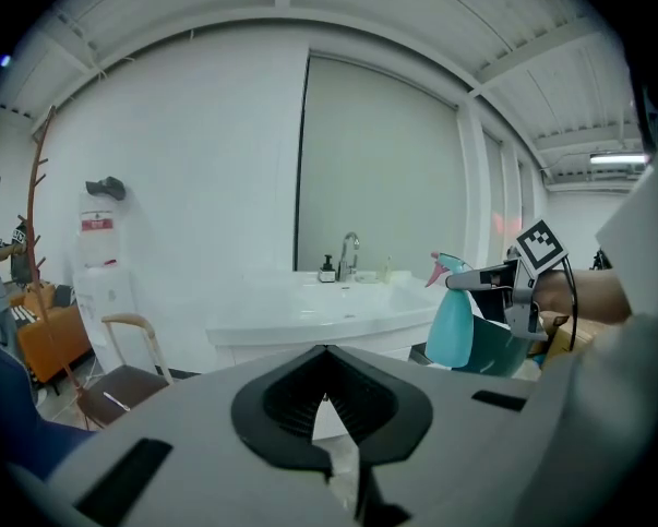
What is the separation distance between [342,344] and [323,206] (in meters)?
0.811

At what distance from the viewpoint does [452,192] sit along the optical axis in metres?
1.228

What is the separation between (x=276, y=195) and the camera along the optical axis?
0.777 meters

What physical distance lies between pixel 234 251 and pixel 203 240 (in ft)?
0.587

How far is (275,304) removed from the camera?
61.8cm

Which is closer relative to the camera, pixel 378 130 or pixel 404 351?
pixel 404 351

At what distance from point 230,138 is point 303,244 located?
0.745m

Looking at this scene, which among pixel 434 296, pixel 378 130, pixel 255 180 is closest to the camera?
pixel 434 296

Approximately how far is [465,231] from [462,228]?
0.211ft

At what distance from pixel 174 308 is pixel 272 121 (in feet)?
3.932

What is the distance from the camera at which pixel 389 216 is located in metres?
1.111

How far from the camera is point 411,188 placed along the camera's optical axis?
1.123m

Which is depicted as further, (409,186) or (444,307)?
(409,186)

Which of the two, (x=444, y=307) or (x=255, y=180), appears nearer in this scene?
(x=444, y=307)

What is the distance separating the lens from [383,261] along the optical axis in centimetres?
115.0

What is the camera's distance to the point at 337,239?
105.0 centimetres

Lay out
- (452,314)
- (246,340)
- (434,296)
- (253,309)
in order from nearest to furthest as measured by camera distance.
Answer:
(452,314) < (246,340) < (253,309) < (434,296)

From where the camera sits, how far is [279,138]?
2.385 feet

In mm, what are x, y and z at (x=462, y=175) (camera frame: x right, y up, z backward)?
(1298, 853, -1238)

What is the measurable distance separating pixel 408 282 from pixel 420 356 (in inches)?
17.18

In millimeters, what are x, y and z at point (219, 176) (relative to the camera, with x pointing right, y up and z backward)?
(-558, 451, -690)

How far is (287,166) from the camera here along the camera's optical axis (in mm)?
764

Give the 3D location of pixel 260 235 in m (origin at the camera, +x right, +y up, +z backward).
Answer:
(-0.349, 0.145, -0.790)
